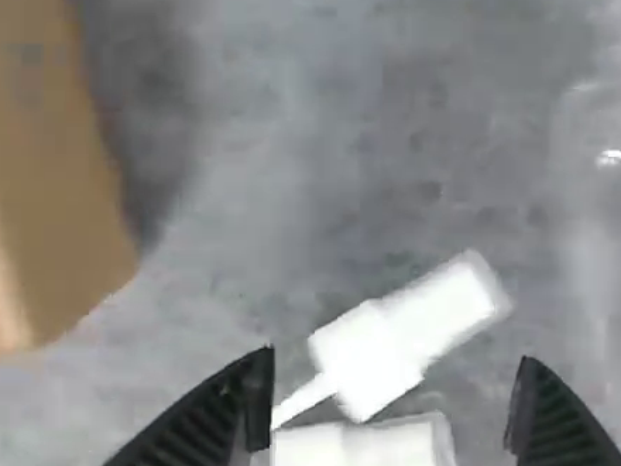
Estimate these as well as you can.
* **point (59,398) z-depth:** 16.9 centimeters
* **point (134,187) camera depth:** 15.5 centimeters
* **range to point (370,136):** 14.7 centimeters
